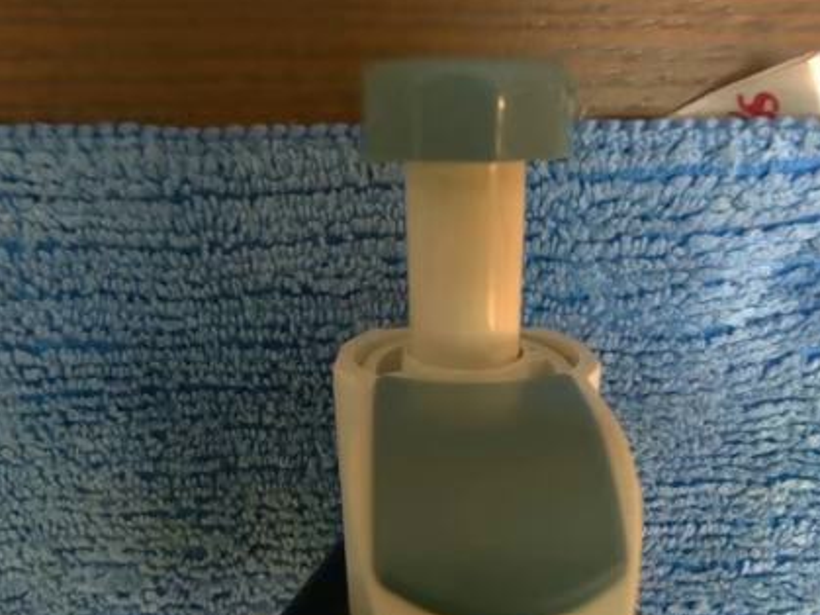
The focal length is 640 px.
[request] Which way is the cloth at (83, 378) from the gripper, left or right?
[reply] left
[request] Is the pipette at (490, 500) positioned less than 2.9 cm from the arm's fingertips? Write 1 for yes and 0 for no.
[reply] 0
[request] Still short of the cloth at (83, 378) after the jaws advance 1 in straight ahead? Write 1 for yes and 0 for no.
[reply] 0
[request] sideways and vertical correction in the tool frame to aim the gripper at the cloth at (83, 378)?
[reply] left 5.6 cm, up 2.6 cm
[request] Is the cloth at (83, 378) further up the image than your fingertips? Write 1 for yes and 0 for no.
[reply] 1
